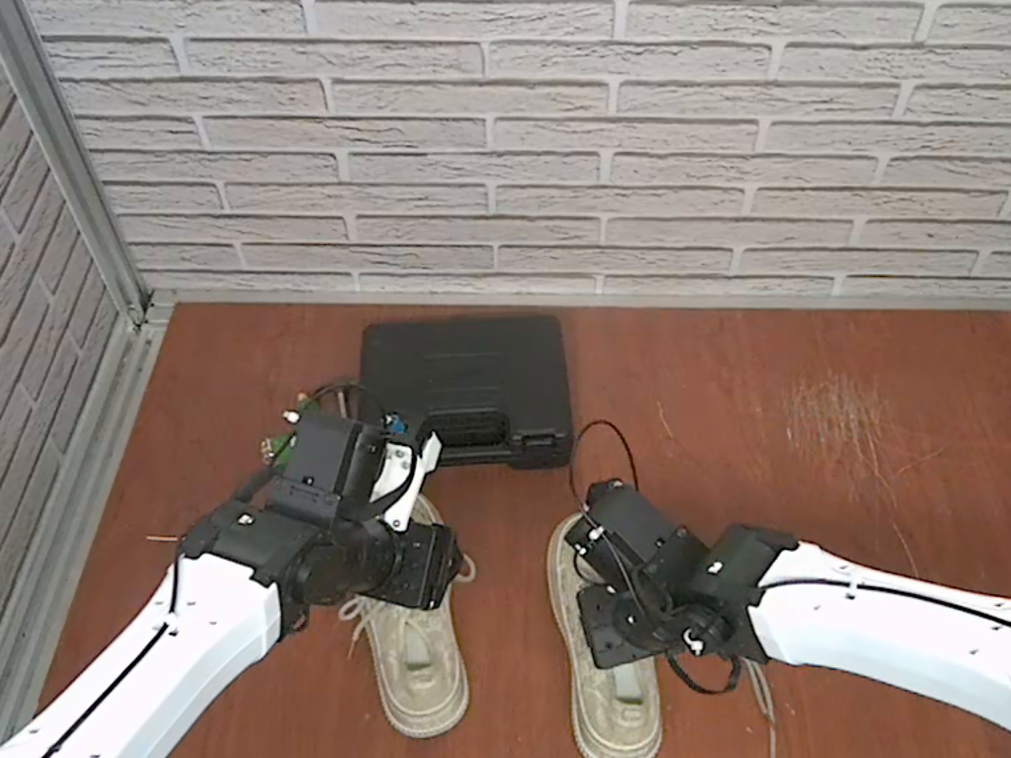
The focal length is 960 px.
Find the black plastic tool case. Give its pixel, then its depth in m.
(482, 382), 1.101 m
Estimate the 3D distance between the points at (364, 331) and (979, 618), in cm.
78.6
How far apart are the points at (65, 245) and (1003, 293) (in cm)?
116.4
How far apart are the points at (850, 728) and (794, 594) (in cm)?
38.4
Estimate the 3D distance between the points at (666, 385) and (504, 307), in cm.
24.2
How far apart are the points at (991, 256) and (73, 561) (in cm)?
113.5
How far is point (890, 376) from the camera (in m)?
1.171
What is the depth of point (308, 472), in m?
0.645
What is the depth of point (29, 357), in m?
1.033
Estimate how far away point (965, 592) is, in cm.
53.9
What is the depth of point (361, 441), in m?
0.665
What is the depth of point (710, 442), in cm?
110.2
